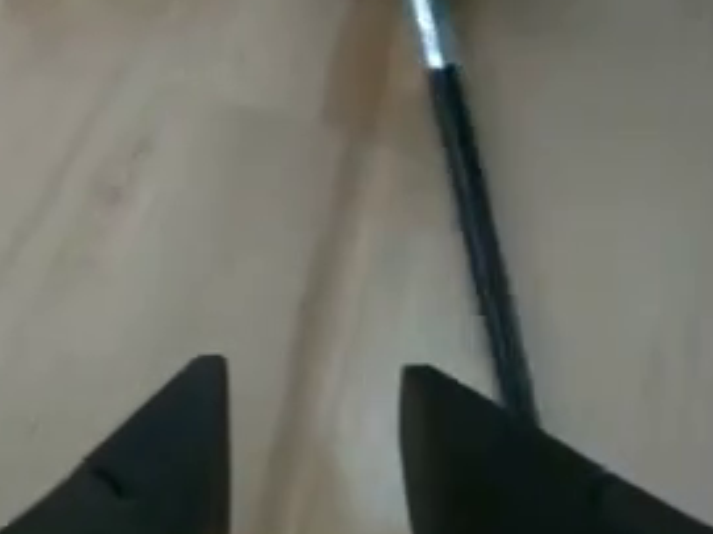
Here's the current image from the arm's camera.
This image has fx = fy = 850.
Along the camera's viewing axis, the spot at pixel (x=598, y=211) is 16.2cm out.
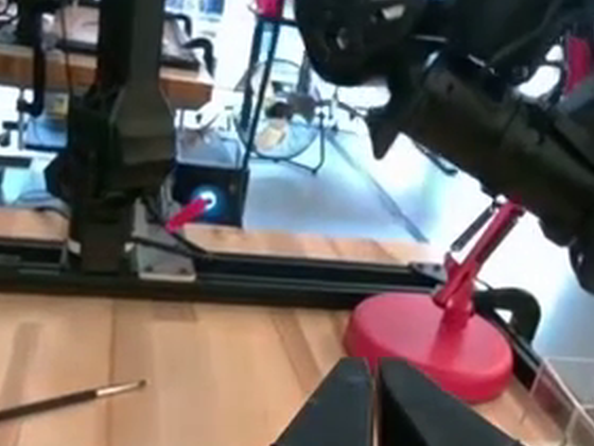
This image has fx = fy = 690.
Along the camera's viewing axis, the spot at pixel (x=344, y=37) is 40.0cm out.
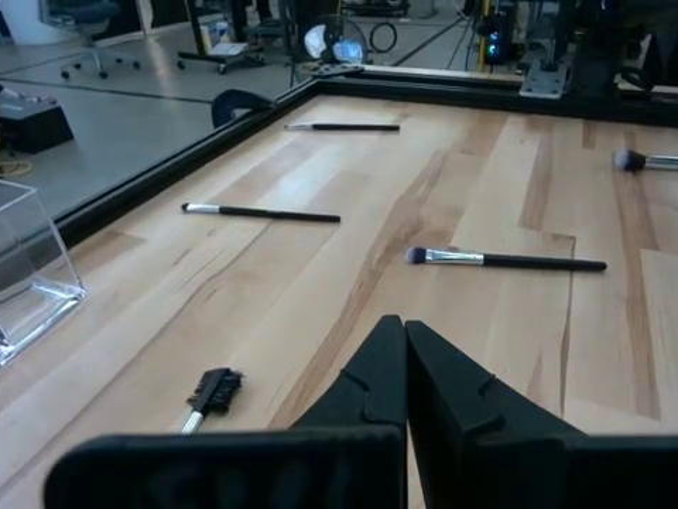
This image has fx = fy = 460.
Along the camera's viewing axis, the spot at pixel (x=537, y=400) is 22.1cm out.
